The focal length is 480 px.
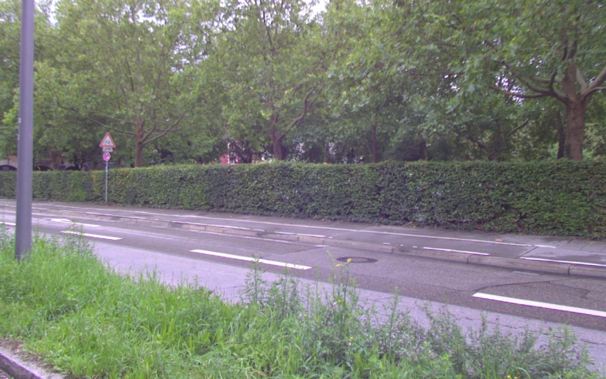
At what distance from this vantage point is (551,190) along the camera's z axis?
11696mm

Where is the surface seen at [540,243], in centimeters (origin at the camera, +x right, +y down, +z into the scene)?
(514, 113, 1072)

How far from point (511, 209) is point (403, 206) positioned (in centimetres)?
307

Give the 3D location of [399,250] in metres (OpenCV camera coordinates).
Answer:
(2.05, 1.26, 10.39)

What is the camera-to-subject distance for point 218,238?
1281 cm

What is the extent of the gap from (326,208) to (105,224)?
783cm

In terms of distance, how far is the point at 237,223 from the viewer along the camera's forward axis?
51.6ft

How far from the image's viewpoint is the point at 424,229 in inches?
534

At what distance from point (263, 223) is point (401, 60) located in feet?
21.9

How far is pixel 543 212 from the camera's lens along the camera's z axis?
1190 centimetres

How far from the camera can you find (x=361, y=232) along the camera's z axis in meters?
13.1

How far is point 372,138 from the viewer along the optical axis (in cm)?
5013

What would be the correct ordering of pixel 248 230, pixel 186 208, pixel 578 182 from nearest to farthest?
pixel 578 182
pixel 248 230
pixel 186 208

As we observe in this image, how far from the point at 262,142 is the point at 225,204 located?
8.24 metres

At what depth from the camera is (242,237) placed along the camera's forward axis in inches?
518

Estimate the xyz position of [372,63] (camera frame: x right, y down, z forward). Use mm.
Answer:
(2139, -3776, 14805)

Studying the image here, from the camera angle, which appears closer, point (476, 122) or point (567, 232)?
point (567, 232)

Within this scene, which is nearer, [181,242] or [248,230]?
[181,242]

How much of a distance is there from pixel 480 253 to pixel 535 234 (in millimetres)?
3054

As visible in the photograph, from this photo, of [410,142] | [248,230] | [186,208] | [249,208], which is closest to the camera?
[248,230]

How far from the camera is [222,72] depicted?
896 inches

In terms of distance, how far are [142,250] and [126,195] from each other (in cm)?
1450

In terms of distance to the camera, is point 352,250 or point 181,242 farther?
point 181,242
